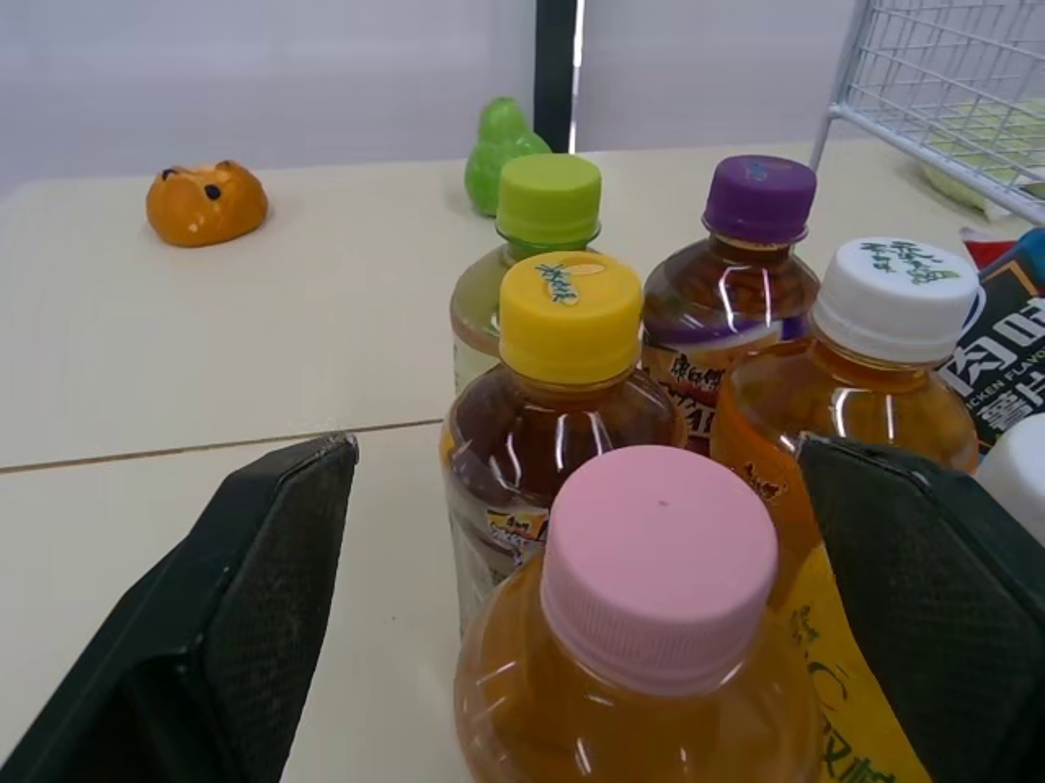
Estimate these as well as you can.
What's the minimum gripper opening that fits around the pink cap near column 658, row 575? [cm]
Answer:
2.7 cm
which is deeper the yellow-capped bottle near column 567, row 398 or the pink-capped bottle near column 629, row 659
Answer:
the yellow-capped bottle
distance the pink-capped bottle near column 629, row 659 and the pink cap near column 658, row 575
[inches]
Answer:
0.4 in
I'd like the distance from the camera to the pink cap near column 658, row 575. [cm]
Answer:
7.7 cm
